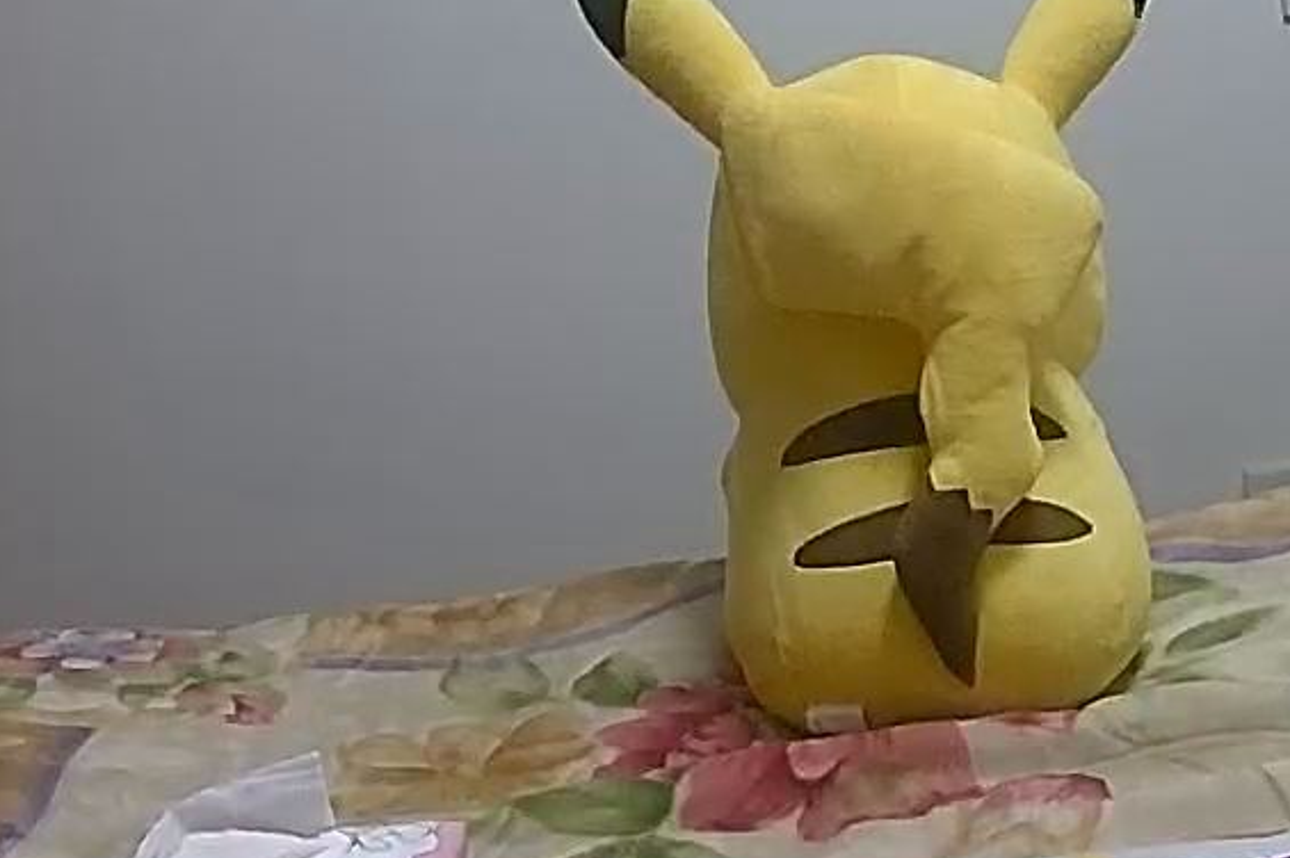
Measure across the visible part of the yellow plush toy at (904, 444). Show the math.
True size ≈ 35.3 cm
Endpoints: (874, 55), (925, 717)
Size in pixels = √((925 - 874)² + (717 - 55)²) = 664 px
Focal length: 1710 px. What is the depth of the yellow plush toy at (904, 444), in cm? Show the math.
Distance from the camera = focal length · true size / size in pixels = 1710 · 35.3 / 664 = 90.9 cm
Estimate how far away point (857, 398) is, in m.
0.89
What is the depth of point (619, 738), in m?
0.93
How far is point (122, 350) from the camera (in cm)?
183.1
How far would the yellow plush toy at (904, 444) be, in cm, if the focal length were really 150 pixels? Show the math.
Distance from the camera = focal length · true size / size in pixels = 150 · 35.3 / 664 = 8.0 cm
